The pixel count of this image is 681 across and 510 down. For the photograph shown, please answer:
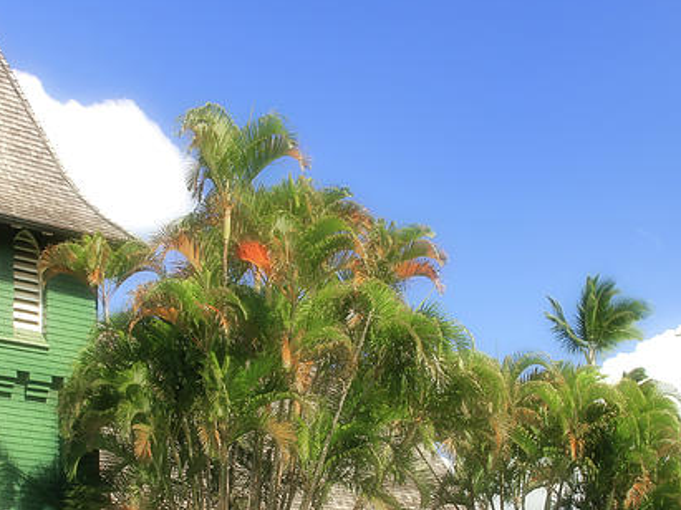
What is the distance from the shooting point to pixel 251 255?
17.6 metres

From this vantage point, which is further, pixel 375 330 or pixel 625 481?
pixel 625 481

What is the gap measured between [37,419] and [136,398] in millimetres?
3392

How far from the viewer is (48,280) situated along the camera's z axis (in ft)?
68.5

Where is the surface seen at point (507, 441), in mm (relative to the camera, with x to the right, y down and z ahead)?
(2942, 3283, 22646)

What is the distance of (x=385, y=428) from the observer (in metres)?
20.0

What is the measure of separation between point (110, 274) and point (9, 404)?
2.98 metres

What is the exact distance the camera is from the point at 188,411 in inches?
720

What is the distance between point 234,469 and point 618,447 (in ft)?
25.2

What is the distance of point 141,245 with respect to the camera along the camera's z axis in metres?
18.4

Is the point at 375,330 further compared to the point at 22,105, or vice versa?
the point at 22,105

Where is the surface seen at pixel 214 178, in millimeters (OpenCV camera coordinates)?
(-1852, -1127, 18929)

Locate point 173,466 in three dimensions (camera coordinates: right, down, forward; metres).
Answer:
(-2.50, 3.16, 19.00)

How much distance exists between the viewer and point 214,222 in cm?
1915

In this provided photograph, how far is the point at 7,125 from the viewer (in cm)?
2241

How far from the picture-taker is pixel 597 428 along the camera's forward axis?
2367cm

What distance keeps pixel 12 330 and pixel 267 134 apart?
5288 millimetres

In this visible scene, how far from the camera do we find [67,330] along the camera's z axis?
21.0 m

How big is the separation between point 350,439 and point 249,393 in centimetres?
238

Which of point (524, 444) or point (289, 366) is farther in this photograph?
point (524, 444)

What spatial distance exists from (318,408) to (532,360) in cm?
583
